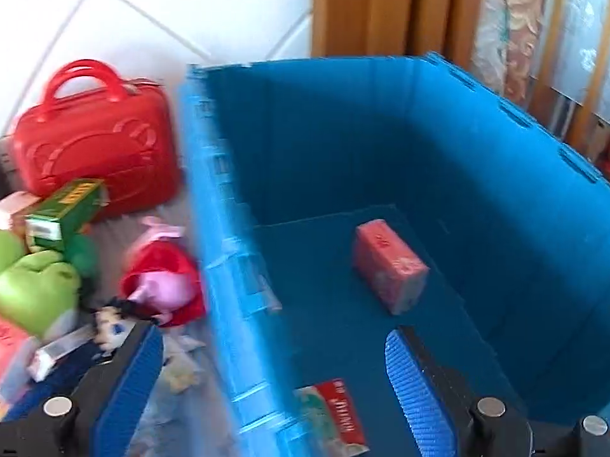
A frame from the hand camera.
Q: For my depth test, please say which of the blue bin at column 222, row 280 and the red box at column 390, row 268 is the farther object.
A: red box
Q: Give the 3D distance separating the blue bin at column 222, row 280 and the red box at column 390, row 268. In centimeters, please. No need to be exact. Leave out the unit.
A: 33
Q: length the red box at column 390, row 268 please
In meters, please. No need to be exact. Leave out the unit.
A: 0.14
